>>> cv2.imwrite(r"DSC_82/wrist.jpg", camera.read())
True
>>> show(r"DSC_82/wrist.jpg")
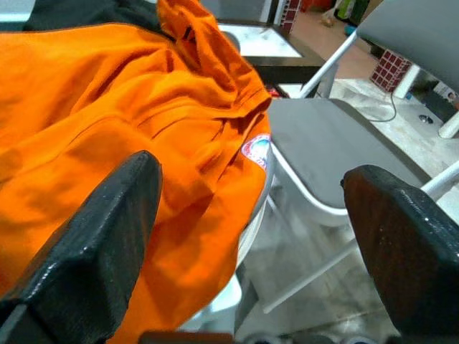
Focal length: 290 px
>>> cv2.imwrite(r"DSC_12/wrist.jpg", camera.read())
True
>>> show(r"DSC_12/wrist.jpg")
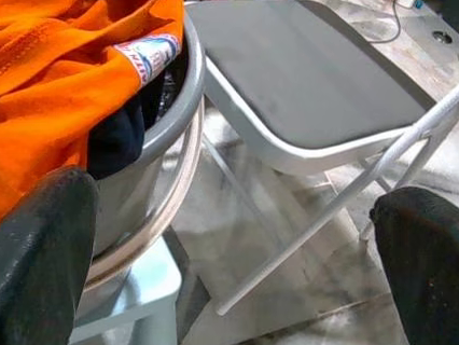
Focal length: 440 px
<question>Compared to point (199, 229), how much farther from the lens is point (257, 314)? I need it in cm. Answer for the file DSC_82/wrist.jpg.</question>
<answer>60.5 centimeters</answer>
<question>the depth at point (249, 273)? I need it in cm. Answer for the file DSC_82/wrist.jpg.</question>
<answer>88.4 centimeters</answer>
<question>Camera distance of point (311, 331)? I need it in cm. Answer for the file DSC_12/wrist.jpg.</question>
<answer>87.8 centimeters</answer>
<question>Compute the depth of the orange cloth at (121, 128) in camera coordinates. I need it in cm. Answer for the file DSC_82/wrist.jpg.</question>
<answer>17.8 centimeters</answer>
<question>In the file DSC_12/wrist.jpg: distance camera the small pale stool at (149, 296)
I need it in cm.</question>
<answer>55.3 centimeters</answer>
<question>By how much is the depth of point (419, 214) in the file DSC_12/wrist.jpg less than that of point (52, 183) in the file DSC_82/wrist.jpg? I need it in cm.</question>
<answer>8.1 centimeters</answer>
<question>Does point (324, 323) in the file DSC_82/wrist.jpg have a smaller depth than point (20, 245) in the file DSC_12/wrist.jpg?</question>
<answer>no</answer>
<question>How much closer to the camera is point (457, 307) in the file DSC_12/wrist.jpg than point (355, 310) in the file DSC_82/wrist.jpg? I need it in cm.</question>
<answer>78.4 centimeters</answer>
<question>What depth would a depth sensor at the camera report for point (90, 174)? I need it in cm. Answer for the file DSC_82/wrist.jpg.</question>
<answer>17.0 centimeters</answer>
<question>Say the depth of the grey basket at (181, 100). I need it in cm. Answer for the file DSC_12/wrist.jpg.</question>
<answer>30.7 centimeters</answer>
